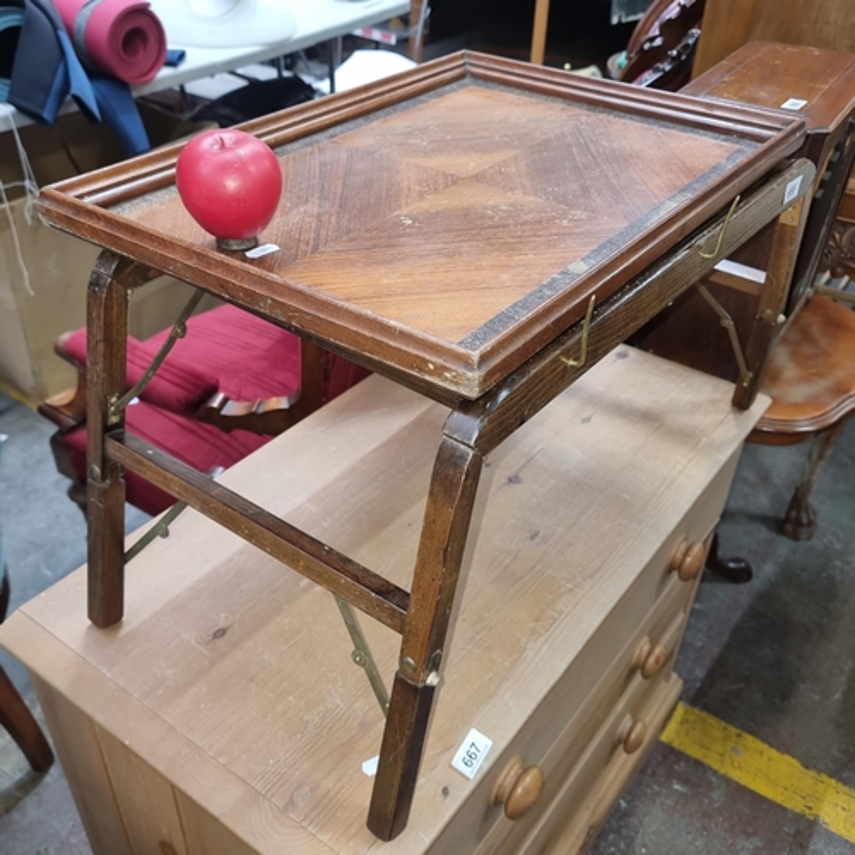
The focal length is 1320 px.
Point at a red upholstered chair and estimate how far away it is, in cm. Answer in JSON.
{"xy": [204, 395], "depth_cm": 153.9}
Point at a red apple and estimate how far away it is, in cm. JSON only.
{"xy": [229, 185], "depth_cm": 93.4}
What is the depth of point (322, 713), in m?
1.115
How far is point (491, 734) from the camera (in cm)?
110.3
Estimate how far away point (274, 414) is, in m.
1.510
